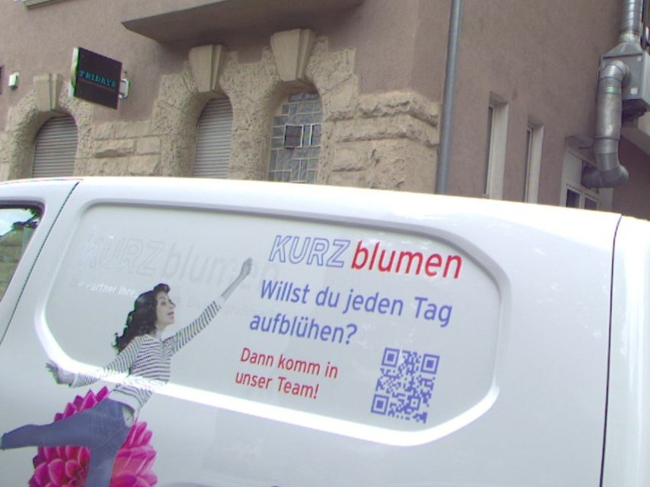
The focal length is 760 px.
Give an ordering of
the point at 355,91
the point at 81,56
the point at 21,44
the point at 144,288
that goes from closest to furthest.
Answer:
the point at 144,288 < the point at 355,91 < the point at 81,56 < the point at 21,44

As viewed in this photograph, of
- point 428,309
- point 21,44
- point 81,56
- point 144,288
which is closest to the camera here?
point 428,309

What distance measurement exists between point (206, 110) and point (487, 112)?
373cm

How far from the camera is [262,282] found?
2.12 meters

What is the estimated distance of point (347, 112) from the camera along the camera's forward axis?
26.7 feet

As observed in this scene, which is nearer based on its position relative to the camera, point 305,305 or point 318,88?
point 305,305

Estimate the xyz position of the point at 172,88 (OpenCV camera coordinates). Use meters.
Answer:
(-1.88, -1.89, 10.33)

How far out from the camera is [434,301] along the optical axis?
1745mm

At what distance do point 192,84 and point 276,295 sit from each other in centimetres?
838

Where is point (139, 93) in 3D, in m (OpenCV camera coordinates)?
(-2.37, -1.90, 10.77)

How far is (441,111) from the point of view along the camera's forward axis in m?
8.02

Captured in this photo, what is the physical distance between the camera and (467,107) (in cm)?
841

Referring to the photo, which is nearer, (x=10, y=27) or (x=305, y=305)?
(x=305, y=305)

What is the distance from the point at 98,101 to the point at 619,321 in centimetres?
1022

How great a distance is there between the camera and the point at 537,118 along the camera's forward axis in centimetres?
970

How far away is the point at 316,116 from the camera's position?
8.86 metres

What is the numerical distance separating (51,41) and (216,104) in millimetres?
3671

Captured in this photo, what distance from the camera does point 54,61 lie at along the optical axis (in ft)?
40.3

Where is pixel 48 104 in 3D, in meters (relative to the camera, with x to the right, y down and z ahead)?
(-3.94, -1.94, 12.14)

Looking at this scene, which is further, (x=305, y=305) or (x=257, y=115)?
(x=257, y=115)

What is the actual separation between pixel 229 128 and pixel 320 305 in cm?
829

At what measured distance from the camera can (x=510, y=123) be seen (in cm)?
914

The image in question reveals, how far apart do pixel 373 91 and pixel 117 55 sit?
468cm
